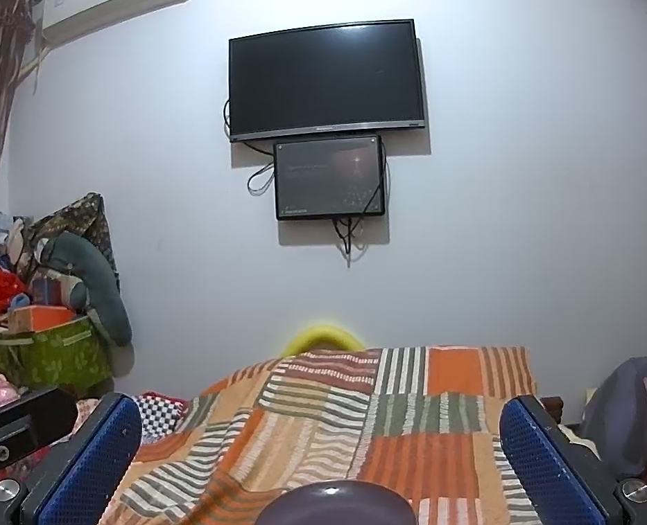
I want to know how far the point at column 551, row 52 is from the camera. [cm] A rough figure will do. about 139 centimetres
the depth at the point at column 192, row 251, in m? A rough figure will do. about 1.68 metres
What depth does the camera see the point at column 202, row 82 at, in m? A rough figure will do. about 1.62 metres
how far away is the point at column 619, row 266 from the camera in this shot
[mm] about 1412 millimetres
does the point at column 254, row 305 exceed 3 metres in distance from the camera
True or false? false
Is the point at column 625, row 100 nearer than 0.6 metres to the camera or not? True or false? false
